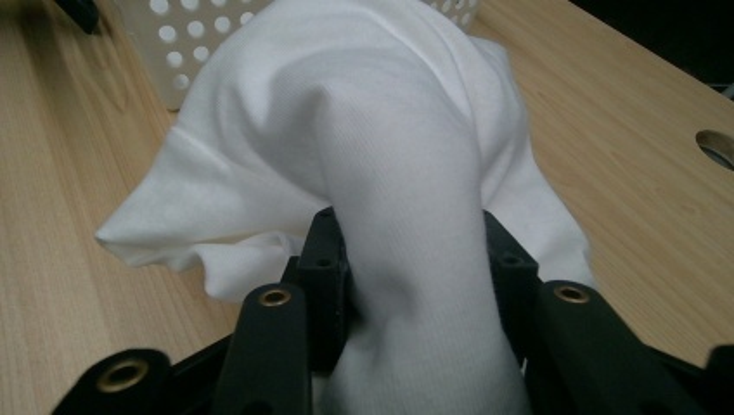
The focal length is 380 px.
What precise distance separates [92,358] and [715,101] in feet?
1.680

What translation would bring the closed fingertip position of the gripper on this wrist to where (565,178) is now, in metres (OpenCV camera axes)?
(0.129, -0.026, 0.148)

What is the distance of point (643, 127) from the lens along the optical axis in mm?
310

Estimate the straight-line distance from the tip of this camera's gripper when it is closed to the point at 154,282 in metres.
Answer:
0.130

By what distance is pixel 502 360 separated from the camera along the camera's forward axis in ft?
0.210

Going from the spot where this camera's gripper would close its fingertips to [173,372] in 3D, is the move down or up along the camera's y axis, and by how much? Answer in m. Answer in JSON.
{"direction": "down", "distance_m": 0.019}

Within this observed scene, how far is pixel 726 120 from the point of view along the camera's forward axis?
13.20 inches

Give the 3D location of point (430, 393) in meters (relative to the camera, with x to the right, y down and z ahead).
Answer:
(0.010, 0.030, 0.060)

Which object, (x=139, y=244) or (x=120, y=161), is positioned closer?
(x=139, y=244)

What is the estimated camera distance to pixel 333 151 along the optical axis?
7.9 centimetres

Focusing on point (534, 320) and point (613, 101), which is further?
point (613, 101)

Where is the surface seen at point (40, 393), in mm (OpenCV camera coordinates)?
(-127, 73, 146)

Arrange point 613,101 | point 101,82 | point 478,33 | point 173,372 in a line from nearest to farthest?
point 173,372 → point 101,82 → point 613,101 → point 478,33

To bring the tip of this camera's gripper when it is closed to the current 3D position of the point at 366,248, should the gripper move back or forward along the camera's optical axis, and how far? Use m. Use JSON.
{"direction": "back", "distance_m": 0.037}

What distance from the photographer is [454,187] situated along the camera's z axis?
0.241ft

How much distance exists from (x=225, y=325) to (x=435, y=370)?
0.445 feet

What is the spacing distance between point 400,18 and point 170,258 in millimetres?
97

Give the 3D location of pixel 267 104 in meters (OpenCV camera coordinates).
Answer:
(-0.024, -0.025, 0.093)

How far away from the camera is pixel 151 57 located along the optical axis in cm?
20.8

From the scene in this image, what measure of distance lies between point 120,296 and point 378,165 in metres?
0.158

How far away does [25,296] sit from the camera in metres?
0.165

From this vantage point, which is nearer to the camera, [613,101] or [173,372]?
[173,372]

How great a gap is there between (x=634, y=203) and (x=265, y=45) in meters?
0.267

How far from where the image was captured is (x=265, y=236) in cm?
11.1

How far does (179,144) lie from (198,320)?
98mm

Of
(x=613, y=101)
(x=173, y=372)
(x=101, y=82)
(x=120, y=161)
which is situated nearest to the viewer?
(x=173, y=372)

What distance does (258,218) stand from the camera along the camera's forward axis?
10.8cm
